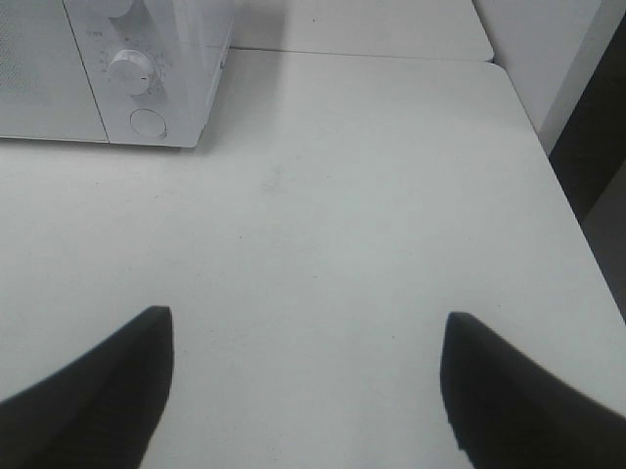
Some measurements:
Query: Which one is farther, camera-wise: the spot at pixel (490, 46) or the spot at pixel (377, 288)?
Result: spot at pixel (490, 46)
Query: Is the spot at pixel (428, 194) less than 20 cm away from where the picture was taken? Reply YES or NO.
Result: NO
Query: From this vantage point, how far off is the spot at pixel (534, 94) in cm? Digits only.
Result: 61.0
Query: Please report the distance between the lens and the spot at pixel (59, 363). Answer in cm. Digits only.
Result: 37.0
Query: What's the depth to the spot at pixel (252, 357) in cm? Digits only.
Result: 37.9
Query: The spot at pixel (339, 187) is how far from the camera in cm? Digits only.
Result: 51.3
